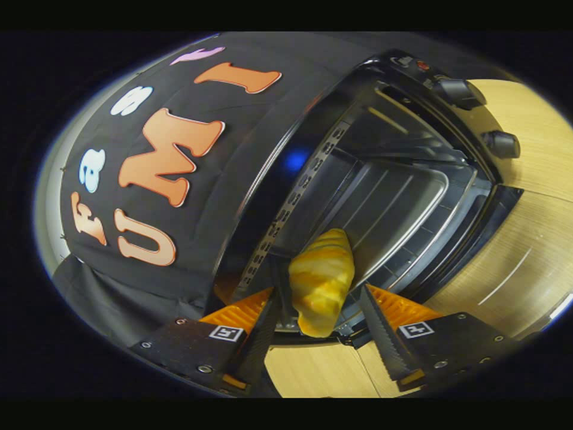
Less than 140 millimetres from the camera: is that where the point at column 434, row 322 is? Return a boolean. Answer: true
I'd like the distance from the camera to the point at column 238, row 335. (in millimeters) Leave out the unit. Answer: 68
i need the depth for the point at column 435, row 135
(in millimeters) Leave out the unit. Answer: 107
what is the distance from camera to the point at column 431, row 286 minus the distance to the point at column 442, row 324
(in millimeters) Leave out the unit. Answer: 89
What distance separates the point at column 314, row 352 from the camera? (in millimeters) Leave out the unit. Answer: 271
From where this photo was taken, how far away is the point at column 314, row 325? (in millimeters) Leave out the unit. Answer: 142
